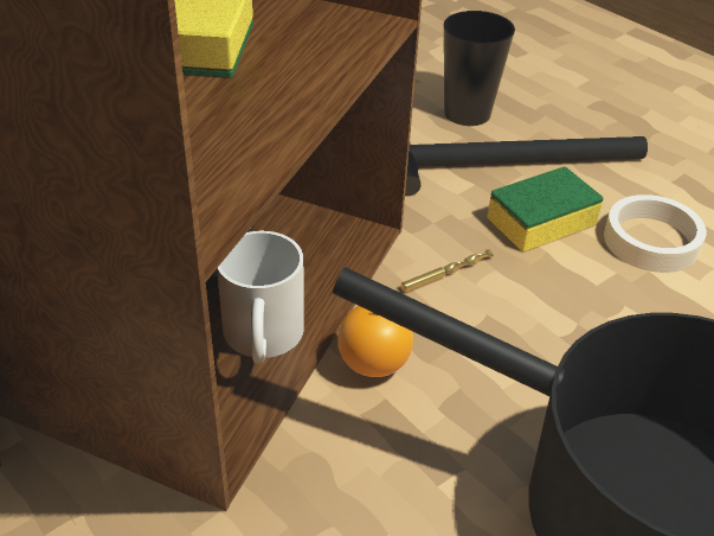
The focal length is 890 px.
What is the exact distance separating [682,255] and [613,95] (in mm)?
328

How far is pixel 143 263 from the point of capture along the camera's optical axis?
51.9 centimetres

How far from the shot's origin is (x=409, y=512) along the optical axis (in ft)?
2.198

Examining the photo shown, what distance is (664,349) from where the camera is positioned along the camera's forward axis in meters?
0.695

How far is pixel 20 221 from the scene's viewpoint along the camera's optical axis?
21.38 inches

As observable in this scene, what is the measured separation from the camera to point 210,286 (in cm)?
82.7

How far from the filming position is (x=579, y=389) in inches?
27.47

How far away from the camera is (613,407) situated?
0.736 meters

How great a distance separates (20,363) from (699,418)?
0.530m

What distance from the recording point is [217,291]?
2.734ft

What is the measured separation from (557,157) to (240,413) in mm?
482

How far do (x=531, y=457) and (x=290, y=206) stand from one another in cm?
36.9

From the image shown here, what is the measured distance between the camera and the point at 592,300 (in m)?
0.849

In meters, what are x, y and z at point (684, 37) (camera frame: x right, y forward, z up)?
(0.967, 2.683, 0.680)

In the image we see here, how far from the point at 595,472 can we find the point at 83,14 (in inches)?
19.82

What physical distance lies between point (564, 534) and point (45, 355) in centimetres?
38.2

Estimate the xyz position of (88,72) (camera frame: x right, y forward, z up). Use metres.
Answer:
(-0.134, 0.442, 0.097)

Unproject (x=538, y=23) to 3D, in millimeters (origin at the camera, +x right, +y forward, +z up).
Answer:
(254, 1268, 344)
